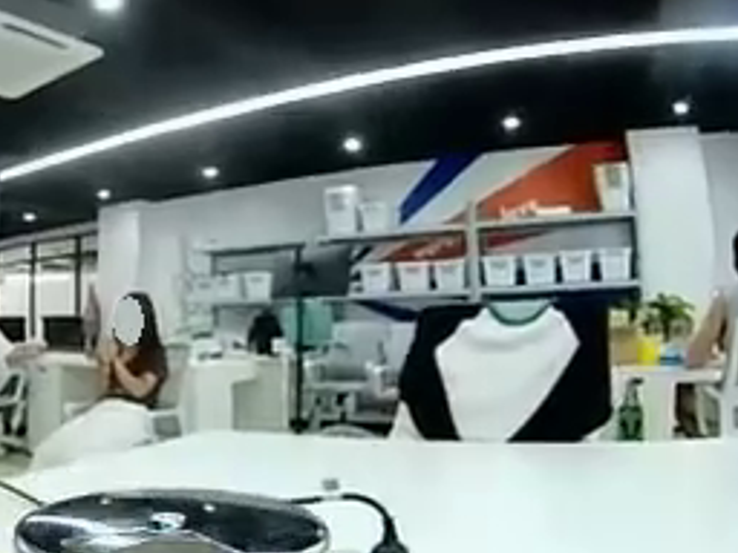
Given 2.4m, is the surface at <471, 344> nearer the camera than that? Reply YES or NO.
YES

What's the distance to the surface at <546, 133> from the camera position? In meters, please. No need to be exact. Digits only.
5.2

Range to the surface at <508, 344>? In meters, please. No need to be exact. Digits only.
1.2

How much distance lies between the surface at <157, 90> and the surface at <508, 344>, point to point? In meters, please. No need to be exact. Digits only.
3.8

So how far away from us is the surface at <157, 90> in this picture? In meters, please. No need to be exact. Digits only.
4.2

